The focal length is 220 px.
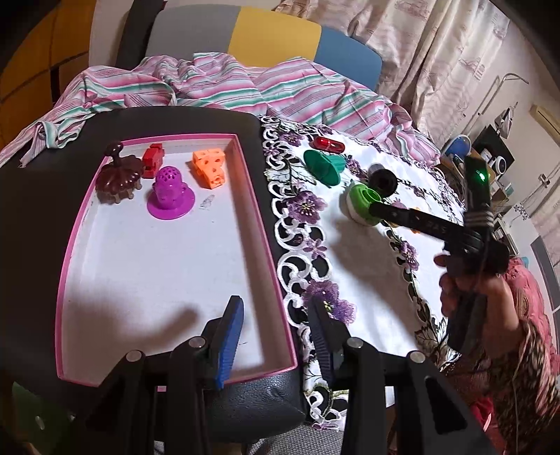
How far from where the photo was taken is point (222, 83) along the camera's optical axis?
0.50m

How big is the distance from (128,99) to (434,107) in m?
1.74

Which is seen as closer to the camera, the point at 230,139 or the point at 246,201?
the point at 246,201

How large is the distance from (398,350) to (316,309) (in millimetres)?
171

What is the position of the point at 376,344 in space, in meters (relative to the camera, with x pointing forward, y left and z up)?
(0.190, -0.106, -0.104)

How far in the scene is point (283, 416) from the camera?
0.14m

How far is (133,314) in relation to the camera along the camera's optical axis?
0.15 m

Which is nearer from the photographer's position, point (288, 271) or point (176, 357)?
point (176, 357)

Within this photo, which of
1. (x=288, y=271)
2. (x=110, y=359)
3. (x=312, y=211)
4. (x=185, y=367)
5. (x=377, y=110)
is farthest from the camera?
(x=377, y=110)

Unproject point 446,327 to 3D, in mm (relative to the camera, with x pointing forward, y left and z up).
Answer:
(235, -264, -127)

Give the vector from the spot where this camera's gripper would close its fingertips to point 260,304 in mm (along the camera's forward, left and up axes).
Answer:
(52, 13, -17)

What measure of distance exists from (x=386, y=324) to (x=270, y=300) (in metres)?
0.14

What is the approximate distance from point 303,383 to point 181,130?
16.29 inches

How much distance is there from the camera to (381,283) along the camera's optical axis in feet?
0.79

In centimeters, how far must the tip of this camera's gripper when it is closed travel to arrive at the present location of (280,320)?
3.5

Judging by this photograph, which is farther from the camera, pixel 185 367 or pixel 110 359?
pixel 110 359

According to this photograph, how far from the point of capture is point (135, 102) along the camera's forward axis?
1.268 ft

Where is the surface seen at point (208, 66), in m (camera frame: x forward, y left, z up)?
(0.545, 0.238, 0.638)

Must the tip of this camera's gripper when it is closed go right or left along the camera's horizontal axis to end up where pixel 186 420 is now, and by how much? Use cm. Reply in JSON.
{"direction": "left", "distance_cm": 2.4}

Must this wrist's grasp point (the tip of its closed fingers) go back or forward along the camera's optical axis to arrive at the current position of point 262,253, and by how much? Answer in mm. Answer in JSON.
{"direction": "forward", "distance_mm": 59}

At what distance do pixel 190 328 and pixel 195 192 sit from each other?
0.16m

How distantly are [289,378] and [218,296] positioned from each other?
0.10 metres

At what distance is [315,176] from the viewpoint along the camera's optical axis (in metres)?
0.33

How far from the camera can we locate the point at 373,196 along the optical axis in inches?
11.50

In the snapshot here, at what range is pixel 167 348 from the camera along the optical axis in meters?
0.14

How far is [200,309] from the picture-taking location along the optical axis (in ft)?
0.56

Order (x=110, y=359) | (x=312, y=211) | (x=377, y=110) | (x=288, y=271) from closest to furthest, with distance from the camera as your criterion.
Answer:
(x=110, y=359)
(x=288, y=271)
(x=312, y=211)
(x=377, y=110)
